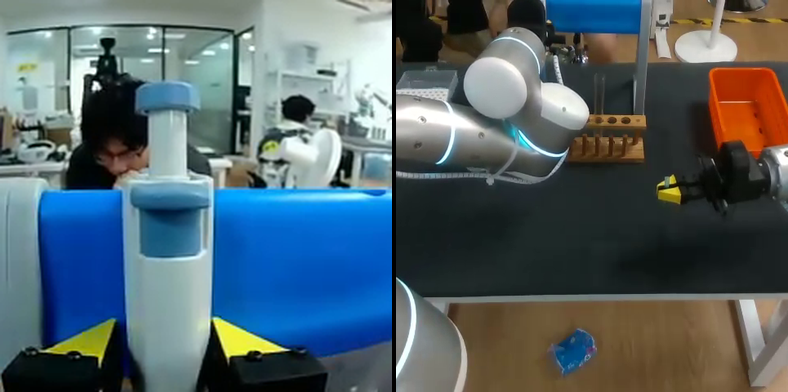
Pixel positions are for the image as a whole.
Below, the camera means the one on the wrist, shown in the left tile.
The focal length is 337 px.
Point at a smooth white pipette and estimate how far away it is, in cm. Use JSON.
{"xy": [168, 305], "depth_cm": 8.2}
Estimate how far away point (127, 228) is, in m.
0.084
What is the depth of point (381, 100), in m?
2.221
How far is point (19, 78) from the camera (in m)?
5.138
